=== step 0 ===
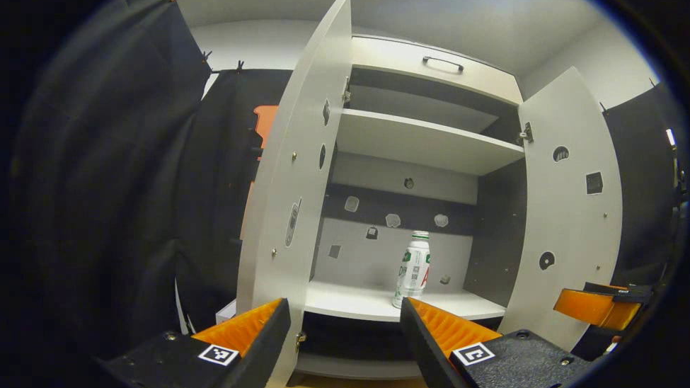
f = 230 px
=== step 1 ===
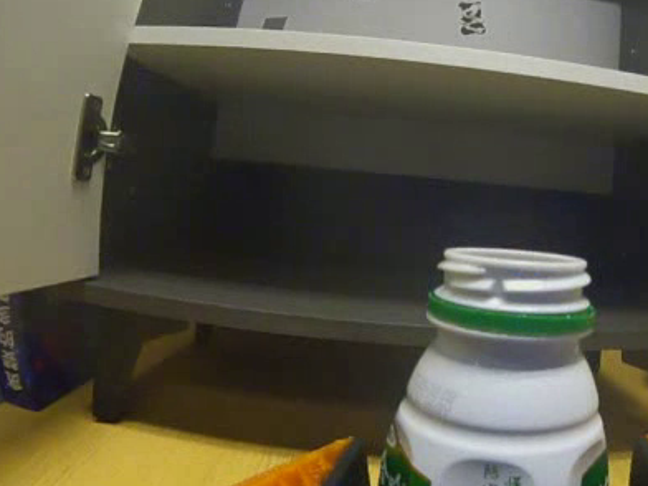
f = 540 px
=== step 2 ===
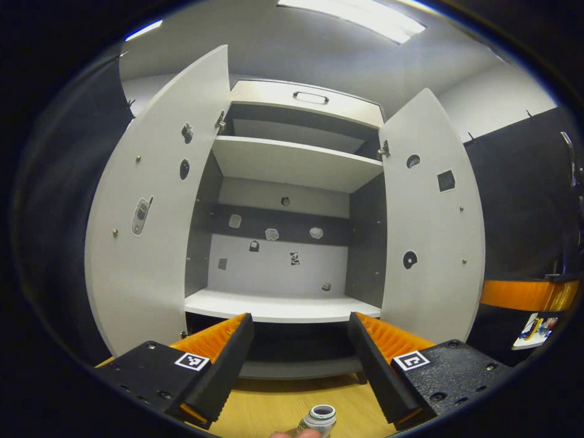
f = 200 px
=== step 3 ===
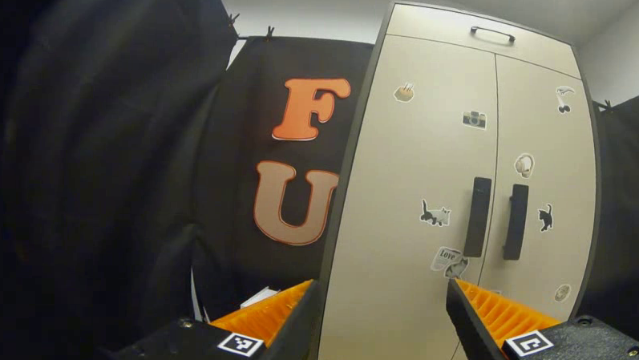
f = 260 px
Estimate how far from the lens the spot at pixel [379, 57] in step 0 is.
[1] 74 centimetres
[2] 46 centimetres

2

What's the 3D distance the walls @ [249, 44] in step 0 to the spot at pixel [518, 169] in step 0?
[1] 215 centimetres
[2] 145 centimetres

2

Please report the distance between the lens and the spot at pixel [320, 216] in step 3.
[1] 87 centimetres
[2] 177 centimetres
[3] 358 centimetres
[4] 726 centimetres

1

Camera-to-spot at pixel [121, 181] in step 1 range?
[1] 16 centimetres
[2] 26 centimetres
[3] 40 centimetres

3

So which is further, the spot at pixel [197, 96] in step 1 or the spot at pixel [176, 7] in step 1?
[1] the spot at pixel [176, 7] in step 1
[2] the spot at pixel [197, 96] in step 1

2

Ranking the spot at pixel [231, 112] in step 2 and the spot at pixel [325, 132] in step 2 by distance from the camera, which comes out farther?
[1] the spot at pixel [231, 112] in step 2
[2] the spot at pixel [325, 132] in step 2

2

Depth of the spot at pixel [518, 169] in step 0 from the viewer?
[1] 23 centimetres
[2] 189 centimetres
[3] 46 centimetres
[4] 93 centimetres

3

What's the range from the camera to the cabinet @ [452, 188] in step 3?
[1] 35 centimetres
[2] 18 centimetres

1

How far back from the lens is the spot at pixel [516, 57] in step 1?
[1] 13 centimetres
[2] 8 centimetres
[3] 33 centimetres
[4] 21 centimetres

3

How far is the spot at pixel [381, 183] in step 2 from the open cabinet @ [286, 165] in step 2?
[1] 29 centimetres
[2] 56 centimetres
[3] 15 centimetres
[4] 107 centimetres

1

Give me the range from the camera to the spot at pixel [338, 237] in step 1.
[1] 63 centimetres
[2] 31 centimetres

1

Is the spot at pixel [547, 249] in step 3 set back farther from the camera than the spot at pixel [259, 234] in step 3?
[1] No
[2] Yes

1

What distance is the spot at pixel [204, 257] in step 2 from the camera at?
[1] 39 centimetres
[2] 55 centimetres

2

